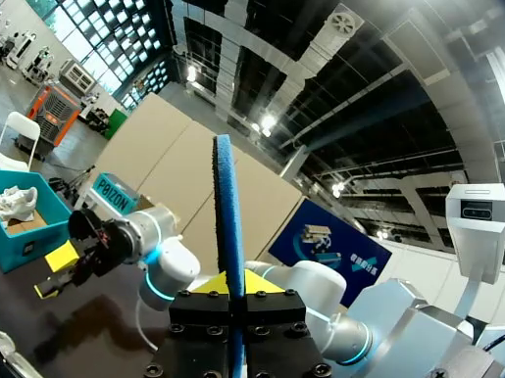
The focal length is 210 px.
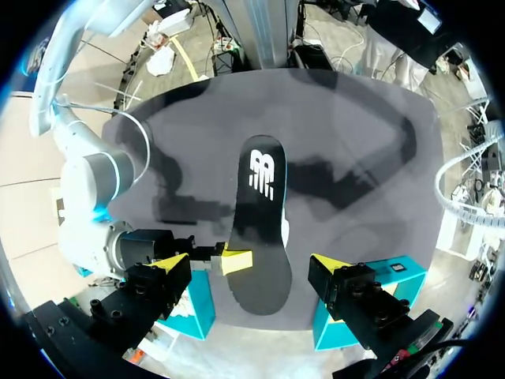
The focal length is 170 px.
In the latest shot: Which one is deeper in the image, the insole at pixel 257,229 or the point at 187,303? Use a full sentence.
Out of the point at 187,303 and the insole at pixel 257,229, the one further from the camera is the point at 187,303.

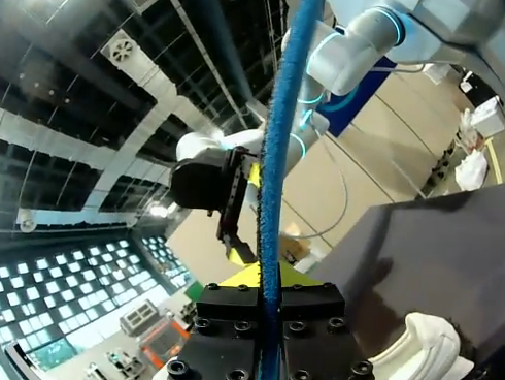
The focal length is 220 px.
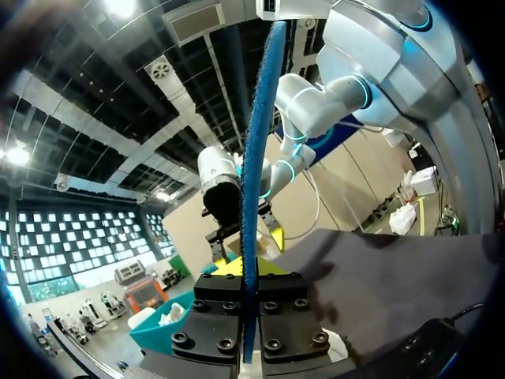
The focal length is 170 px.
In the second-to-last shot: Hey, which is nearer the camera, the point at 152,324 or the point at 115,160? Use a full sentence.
Of the point at 152,324 and the point at 115,160, nearest the camera position is the point at 152,324.

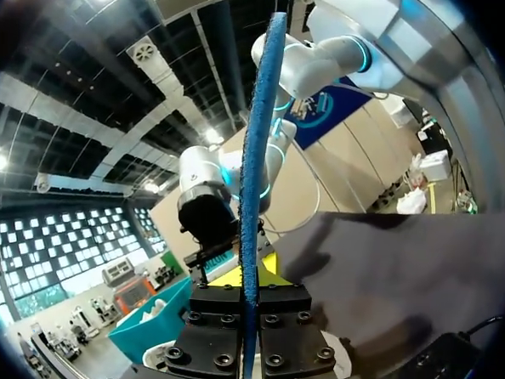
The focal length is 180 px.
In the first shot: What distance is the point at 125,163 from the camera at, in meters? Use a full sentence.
The camera sees the point at 125,163 at a depth of 2.11 m.

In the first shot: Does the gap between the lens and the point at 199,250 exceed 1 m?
yep

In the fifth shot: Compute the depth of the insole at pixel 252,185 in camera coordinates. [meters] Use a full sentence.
The camera is separated from the insole at pixel 252,185 by 0.07 m.

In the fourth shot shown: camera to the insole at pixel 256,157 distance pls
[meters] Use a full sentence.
The z-distance from the camera to the insole at pixel 256,157 is 0.06 m.

